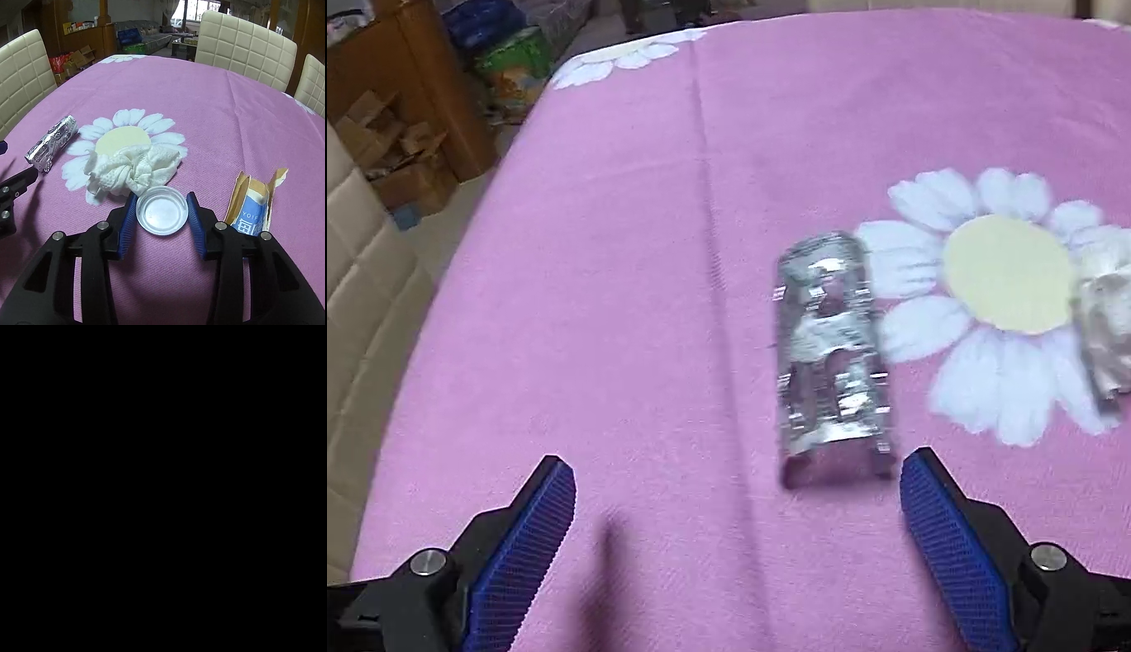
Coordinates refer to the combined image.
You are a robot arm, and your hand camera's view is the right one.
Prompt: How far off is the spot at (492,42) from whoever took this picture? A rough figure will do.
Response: 203 centimeters.

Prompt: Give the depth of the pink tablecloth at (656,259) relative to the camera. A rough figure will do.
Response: 21 centimeters.

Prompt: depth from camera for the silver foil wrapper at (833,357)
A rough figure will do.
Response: 13 centimeters.

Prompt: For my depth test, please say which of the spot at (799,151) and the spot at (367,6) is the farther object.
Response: The spot at (367,6).

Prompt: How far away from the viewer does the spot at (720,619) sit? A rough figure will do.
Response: 11 centimeters.

